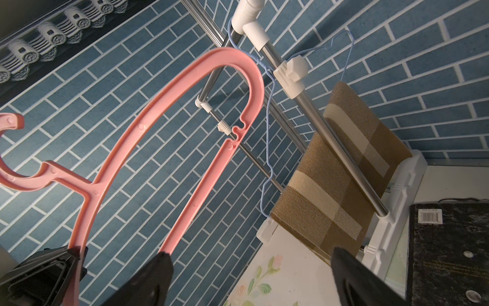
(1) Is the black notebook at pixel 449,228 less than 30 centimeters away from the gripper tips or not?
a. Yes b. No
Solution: b
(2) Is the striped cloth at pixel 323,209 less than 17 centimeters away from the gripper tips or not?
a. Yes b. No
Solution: b
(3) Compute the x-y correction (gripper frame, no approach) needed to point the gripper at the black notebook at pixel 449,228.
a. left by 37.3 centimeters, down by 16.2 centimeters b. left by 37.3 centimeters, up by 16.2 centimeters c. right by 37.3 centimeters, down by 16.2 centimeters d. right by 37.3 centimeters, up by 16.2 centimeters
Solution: c
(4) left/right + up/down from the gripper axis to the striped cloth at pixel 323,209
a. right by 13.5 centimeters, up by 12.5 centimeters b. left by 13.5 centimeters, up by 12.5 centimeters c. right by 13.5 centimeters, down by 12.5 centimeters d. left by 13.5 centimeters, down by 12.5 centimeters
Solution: c
